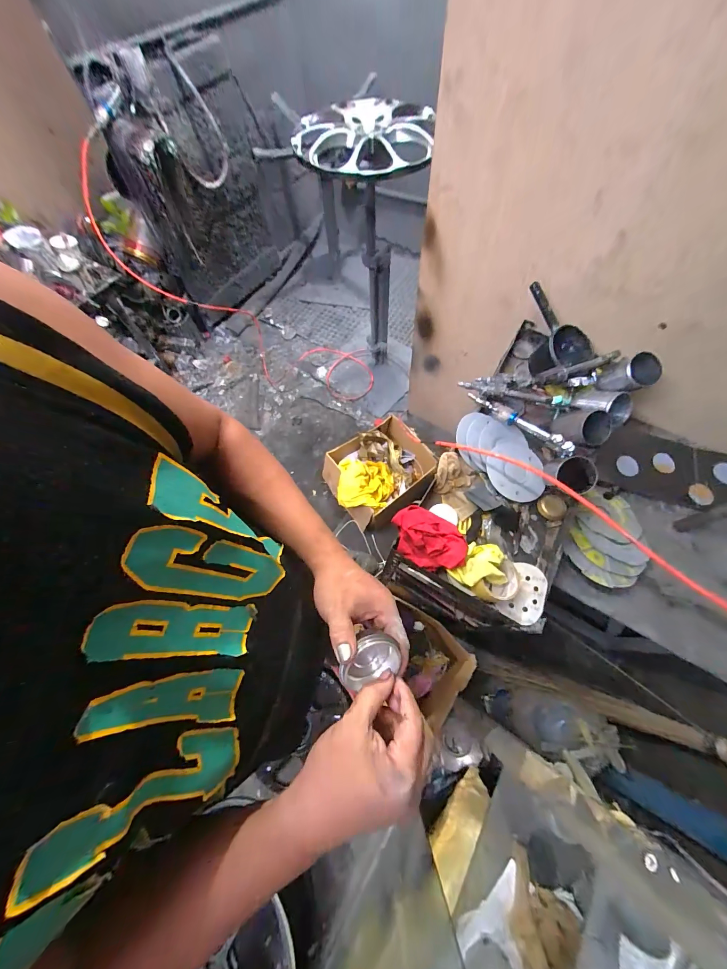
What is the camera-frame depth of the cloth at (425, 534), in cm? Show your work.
Opposite edges: (392, 520), (465, 560)
True size across the view ≈ 17.2 cm
Size in pixels = sqrt((465 - 392)^2 + (560 - 520)^2) = 83 px
Focal length ≈ 320 px
Distance from the camera = focal length * true size / size in pixels = 320 * 17.2 / 83 = 66.3 cm
